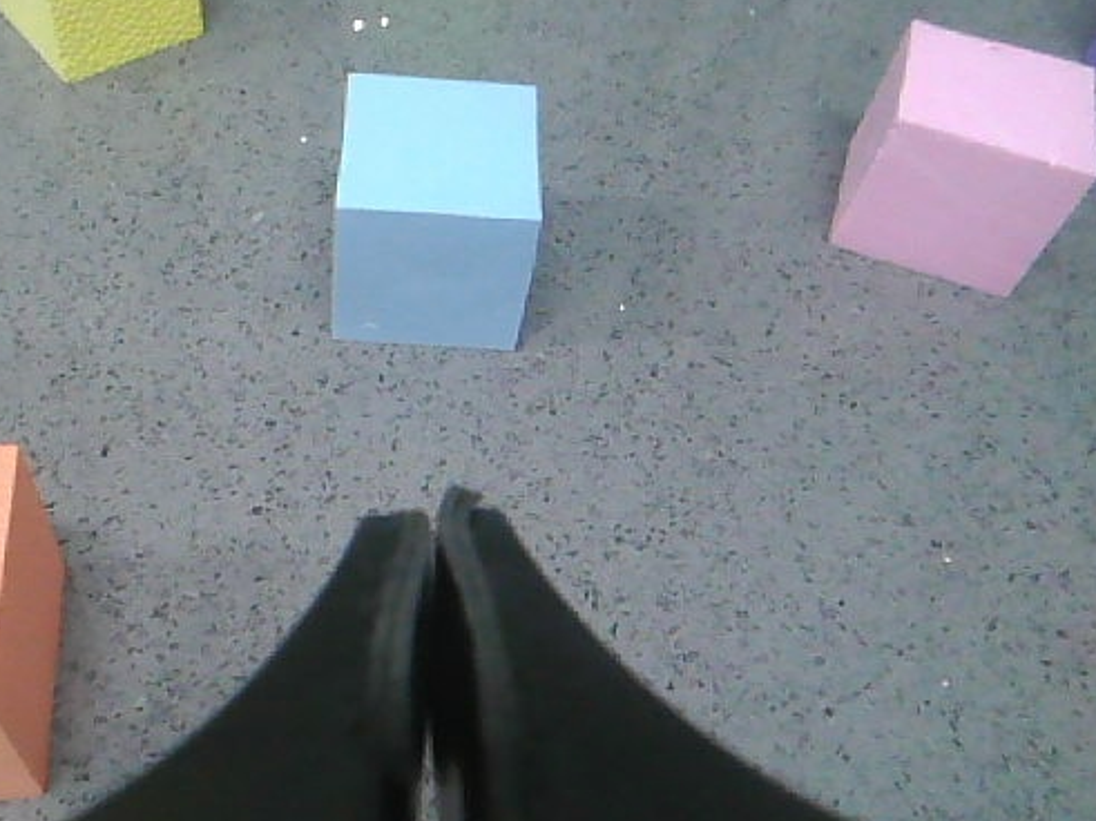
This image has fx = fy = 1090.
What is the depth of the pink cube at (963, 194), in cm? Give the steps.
True size ~ 8.1 cm
Endpoints: (939, 276), (1008, 46)
Size in the image = sqrt((1008 - 939)**2 + (276 - 46)**2) = 240 px
Depth = focal length * true size / size in the image = 1090 * 8.1 / 240 = 36.8 cm
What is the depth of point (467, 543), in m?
0.110
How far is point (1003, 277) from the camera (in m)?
0.378
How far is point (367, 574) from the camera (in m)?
0.102
